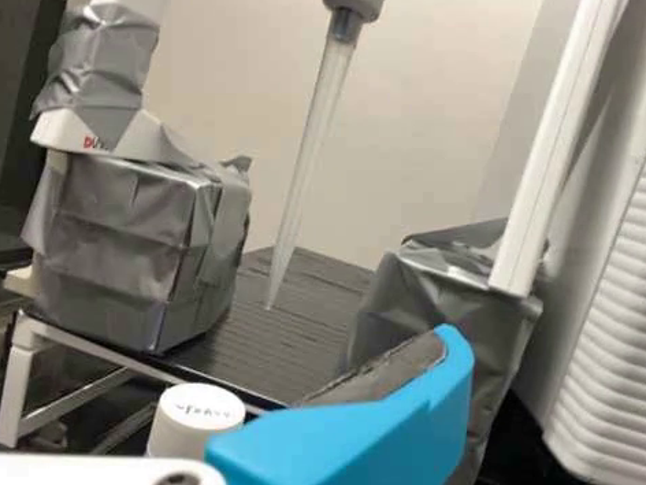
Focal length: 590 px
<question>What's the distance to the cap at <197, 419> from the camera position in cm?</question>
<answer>28.6</answer>
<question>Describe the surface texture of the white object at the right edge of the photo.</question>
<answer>Horizontal ridges</answer>
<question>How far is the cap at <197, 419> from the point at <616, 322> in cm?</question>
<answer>20.1</answer>
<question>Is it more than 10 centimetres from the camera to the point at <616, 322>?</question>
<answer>Yes.</answer>
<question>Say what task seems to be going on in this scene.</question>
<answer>It looks like a lab task involving a pipette, though the exact step isn't clear.</answer>
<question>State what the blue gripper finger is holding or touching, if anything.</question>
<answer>The blue gripper finger doesn't appear to be holding anything.</answer>
